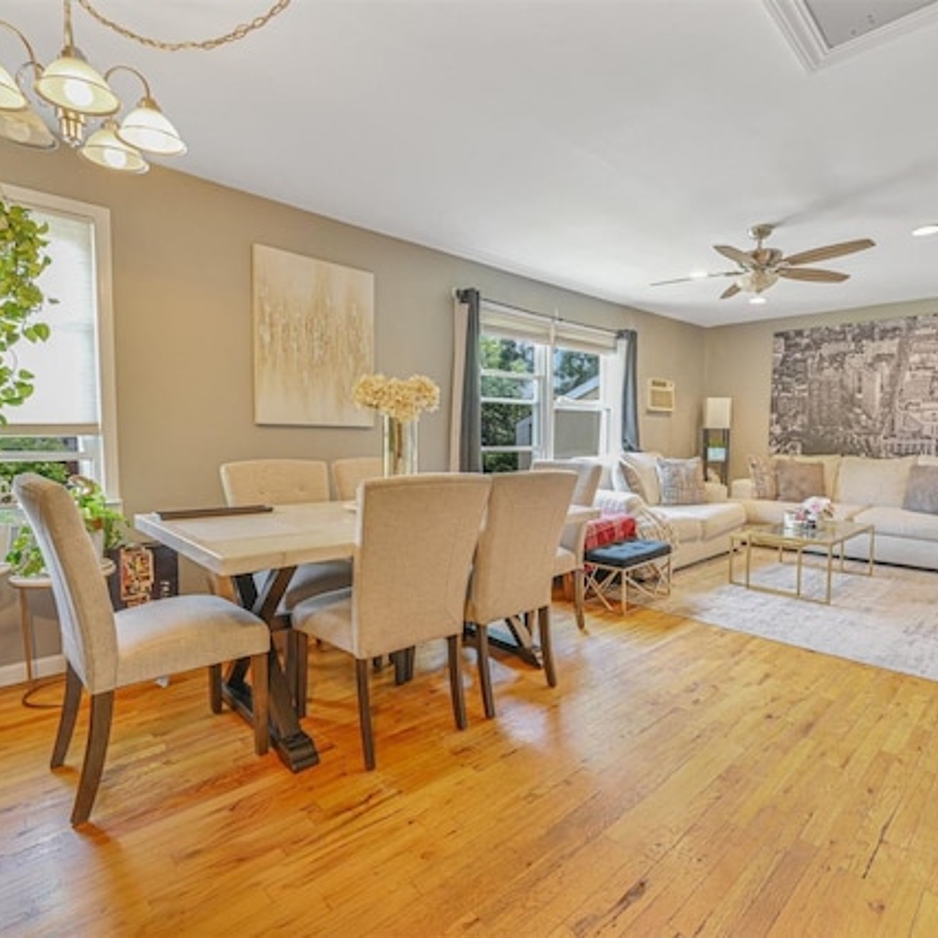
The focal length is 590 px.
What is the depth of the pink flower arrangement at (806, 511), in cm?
443.0
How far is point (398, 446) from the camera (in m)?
2.611
